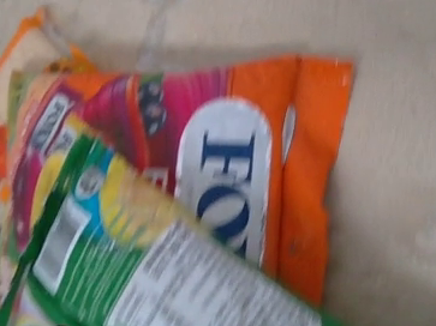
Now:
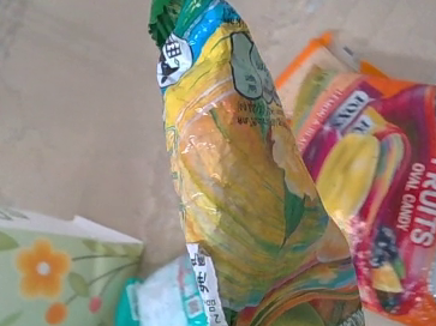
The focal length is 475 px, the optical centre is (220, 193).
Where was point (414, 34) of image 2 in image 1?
out of view
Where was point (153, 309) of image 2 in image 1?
out of view
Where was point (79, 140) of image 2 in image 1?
out of view
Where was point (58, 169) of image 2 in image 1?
out of view
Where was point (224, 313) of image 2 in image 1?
on the gripper
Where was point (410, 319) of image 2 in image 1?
out of view
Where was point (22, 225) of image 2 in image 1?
out of view
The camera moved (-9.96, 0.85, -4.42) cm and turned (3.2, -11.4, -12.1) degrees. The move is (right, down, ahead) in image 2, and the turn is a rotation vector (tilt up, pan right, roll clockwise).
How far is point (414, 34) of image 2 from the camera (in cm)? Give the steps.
Same point in image 1: out of view, so can't triangulate
Depth by eye ~ 28.3 cm
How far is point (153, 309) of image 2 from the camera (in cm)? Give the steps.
Same point in image 1: out of view, so can't triangulate
Depth by eye ~ 34.4 cm
